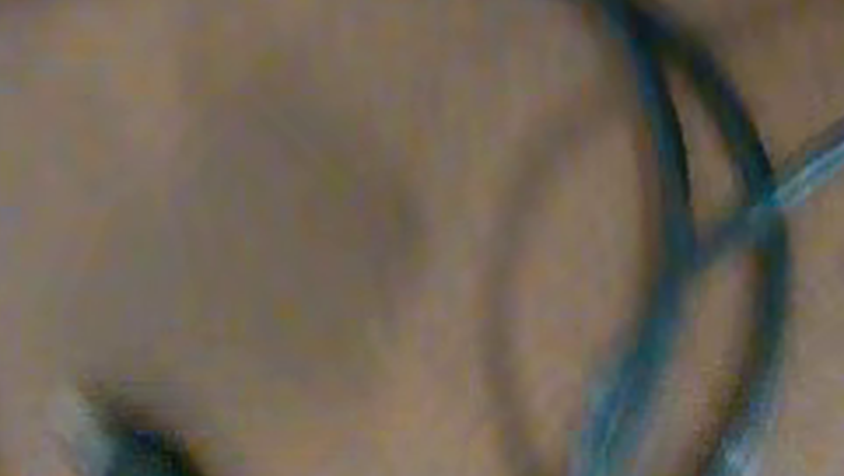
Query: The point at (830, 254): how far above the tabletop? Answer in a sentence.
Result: Relative to the tabletop, the height of the point at (830, 254) is 0 millimeters.
